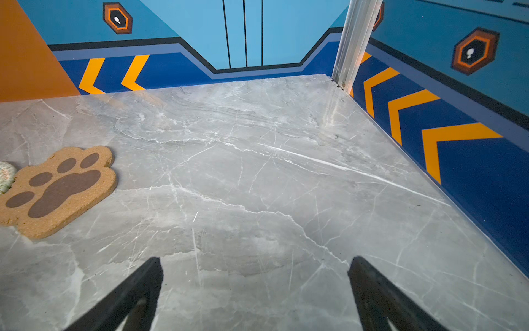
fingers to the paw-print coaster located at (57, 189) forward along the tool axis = 11.9 centimetres
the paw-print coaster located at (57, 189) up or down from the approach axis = down
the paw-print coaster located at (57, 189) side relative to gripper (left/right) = left
